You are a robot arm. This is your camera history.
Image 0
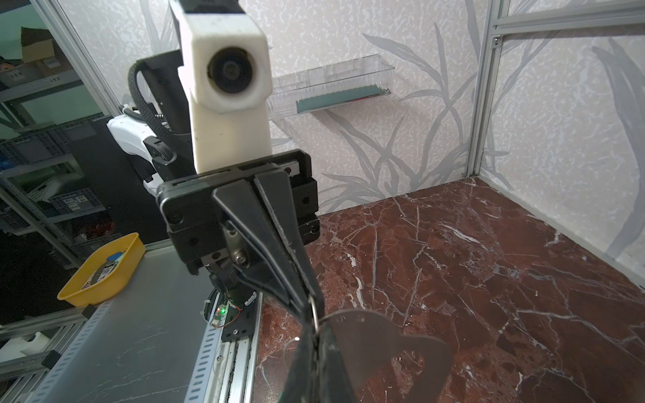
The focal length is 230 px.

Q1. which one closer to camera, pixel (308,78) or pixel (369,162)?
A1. pixel (308,78)

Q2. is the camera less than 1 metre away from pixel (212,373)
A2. Yes

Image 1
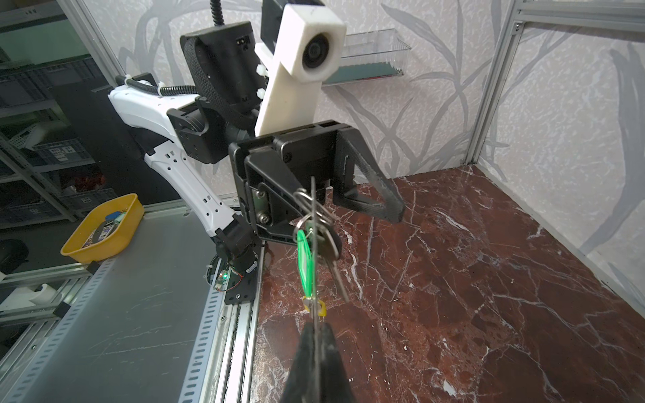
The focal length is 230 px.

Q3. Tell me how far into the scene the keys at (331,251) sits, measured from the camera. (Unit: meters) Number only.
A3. 0.127

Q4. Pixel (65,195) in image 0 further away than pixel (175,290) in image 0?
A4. Yes

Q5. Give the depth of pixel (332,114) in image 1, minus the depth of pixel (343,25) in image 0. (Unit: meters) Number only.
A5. 0.129

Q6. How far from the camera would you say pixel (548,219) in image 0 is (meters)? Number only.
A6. 0.551

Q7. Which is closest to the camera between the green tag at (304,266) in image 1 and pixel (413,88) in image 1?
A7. green tag at (304,266) in image 1

